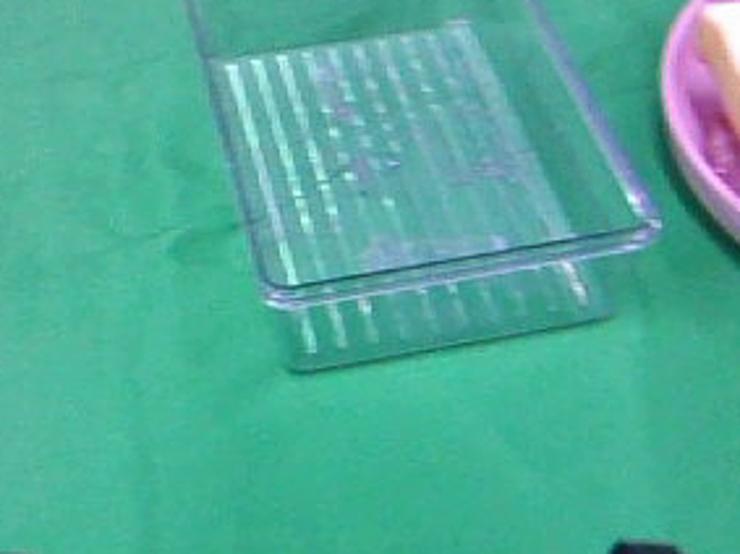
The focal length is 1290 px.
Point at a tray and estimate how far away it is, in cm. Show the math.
Location: (435, 181)
Edges: (233, 179), (584, 86)
Size in pixels = √((584 − 233)² + (179 − 86)²) = 363 px
Real size ≈ 13.8 cm
Distance from the camera = focal length × real size / size in pixels = 1290 × 13.8 / 363 = 49.0 cm
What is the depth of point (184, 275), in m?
0.47
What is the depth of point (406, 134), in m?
0.52
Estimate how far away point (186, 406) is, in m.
0.43
